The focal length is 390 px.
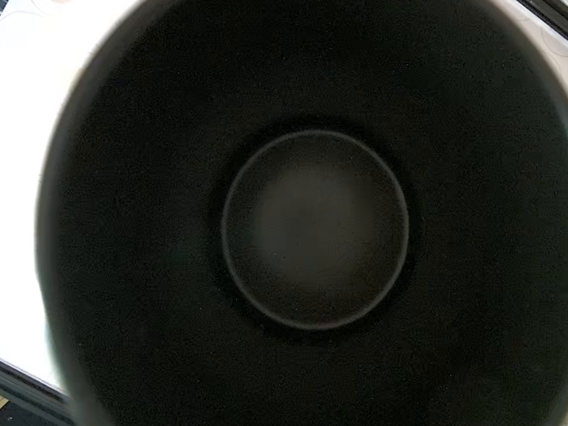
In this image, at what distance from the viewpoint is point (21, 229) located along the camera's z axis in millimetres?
761

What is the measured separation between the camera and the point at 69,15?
72.6 cm

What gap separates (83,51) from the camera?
728mm

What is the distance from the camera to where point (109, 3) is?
2.359 ft

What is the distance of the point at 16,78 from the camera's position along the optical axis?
74.1cm

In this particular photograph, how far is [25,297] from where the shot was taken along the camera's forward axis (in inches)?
30.28

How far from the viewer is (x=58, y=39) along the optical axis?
2.397 ft

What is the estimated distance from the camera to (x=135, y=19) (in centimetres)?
6.1

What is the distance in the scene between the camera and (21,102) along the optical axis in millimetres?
744
